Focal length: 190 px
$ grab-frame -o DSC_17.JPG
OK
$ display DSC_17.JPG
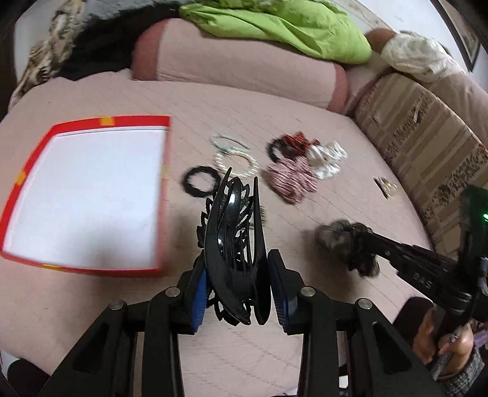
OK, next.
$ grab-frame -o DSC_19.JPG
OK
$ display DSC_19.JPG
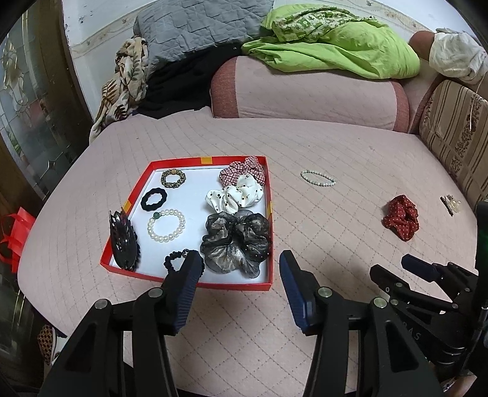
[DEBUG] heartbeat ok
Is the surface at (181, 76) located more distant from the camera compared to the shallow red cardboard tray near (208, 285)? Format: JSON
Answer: {"answer": true}
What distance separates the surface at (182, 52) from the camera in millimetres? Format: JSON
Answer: {"answer_mm": 580}
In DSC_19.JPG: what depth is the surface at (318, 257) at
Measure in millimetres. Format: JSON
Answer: {"answer_mm": 265}
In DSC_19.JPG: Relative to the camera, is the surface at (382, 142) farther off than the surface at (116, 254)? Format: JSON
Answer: {"answer": true}
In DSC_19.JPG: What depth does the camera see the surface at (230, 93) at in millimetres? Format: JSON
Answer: {"answer_mm": 590}
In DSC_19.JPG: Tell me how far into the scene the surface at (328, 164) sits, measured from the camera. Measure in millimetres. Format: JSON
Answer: {"answer_mm": 415}
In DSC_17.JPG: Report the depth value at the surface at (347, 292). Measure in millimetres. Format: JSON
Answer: {"answer_mm": 222}
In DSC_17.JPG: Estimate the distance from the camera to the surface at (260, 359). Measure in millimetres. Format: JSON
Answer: {"answer_mm": 151}
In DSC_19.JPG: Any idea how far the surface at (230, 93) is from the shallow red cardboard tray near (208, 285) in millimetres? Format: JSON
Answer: {"answer_mm": 593}
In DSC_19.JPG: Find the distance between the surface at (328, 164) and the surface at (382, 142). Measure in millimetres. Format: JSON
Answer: {"answer_mm": 277}
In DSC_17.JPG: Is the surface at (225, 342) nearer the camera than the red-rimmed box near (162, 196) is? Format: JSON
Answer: {"answer": true}
